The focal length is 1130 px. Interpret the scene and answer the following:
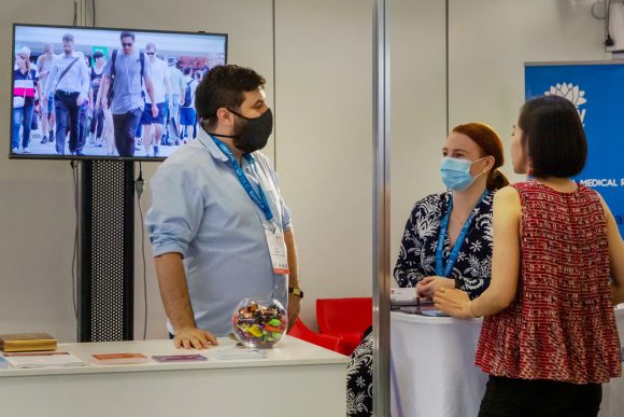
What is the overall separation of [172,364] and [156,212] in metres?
0.65

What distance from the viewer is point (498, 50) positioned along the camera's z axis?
261 inches

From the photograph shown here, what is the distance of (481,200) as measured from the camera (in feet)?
11.5

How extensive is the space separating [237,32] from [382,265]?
3.24 m

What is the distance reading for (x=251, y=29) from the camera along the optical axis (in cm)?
612

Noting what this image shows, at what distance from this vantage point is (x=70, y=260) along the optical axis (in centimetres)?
575

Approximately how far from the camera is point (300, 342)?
10.9 ft

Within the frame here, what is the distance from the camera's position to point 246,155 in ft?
11.6

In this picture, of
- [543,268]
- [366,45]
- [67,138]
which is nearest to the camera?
[543,268]

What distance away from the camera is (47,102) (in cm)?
516

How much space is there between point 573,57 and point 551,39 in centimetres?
20

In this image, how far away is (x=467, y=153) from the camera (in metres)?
3.58

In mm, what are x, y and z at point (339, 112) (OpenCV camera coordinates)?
(151, -533, 6300)

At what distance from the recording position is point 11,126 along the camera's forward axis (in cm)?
506

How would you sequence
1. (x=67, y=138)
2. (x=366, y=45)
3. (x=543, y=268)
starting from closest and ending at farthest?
(x=543, y=268) → (x=67, y=138) → (x=366, y=45)

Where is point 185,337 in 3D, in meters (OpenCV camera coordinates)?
(-0.36, 0.36, 3.17)

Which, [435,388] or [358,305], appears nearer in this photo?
[435,388]

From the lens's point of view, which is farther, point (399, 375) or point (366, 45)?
point (366, 45)

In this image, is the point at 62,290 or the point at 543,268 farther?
the point at 62,290

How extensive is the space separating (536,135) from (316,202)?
3447mm

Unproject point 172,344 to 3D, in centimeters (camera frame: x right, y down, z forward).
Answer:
(-40, 39, 325)

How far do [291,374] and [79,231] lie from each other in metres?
2.89

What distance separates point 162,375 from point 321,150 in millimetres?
3517
